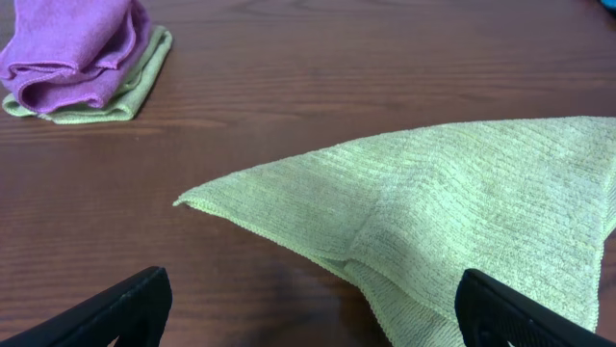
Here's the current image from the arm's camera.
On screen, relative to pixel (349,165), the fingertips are lower.
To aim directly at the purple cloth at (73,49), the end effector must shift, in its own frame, up.
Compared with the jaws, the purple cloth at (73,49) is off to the left.
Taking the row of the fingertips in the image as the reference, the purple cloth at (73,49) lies above it.
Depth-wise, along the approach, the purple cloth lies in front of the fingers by 207 millimeters.
